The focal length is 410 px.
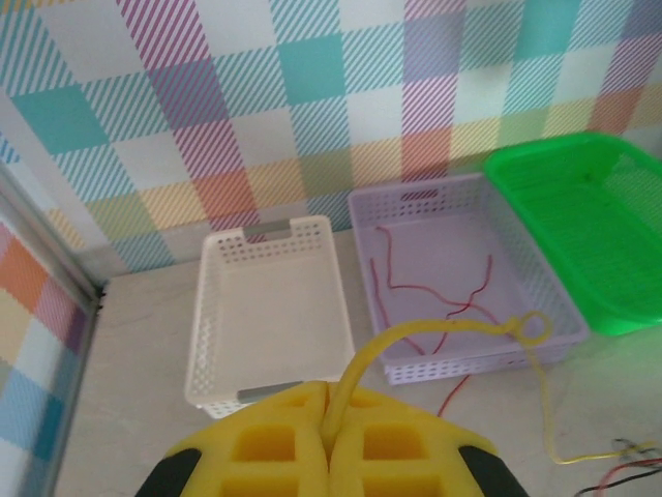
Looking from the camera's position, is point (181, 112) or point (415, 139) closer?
point (181, 112)

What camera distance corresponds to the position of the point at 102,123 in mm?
561

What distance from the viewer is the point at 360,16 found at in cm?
53.0

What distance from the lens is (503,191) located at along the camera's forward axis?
649 millimetres

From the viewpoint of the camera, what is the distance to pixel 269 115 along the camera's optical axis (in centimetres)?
60.1

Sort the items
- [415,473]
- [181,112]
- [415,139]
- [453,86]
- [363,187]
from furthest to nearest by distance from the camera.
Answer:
[363,187]
[415,139]
[453,86]
[181,112]
[415,473]

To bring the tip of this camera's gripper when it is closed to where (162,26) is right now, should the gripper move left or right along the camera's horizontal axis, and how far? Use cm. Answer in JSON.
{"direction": "left", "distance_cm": 20.0}

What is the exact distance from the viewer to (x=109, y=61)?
0.509 metres

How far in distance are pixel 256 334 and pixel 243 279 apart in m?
0.119

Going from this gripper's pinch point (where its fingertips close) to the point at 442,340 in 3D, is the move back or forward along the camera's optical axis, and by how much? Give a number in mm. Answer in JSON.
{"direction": "forward", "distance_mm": 483}

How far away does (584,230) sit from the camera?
691 mm

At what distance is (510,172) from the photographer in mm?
733

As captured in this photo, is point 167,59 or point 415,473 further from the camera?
point 167,59

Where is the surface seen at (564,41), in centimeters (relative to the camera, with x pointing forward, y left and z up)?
(60.9, -36.2, 31.5)

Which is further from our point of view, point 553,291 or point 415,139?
point 415,139

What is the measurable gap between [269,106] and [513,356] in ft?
1.560

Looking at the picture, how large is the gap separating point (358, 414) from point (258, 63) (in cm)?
55.9

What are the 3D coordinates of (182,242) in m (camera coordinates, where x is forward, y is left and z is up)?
(0.735, 0.258, 0.013)

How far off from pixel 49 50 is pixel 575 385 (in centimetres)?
77.9

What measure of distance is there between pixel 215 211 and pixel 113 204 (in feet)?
0.529

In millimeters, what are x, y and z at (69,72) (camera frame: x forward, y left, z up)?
(509, 323, 224)

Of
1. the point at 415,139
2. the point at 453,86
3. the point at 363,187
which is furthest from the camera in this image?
the point at 363,187

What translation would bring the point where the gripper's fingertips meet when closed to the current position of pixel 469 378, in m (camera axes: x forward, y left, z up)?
(0.447, -0.191, -0.136)

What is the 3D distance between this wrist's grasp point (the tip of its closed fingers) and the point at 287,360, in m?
0.511

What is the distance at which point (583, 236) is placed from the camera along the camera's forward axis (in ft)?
2.239

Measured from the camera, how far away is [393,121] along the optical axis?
0.648m

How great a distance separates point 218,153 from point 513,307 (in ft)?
1.653
